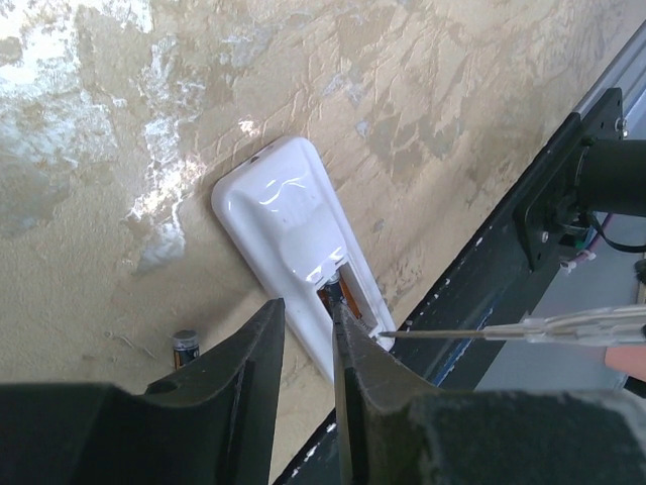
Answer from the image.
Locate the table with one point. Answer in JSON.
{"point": [485, 91]}
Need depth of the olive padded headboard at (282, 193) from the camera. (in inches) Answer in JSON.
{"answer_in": null}
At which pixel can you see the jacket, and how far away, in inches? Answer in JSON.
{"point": null, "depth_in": null}
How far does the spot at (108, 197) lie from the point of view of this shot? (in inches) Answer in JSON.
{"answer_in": 5.2}
